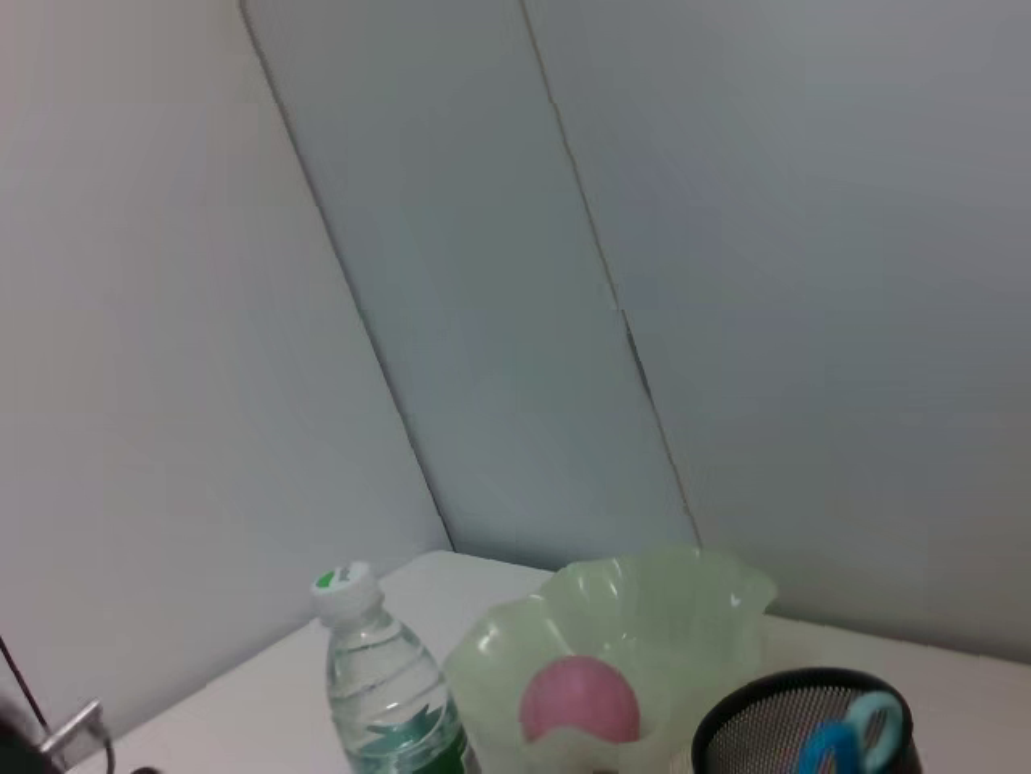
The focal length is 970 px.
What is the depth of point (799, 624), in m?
0.64
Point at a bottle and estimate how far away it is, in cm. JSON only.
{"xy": [387, 694], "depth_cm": 47.6}
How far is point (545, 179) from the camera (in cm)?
66.8
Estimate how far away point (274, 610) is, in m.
0.93
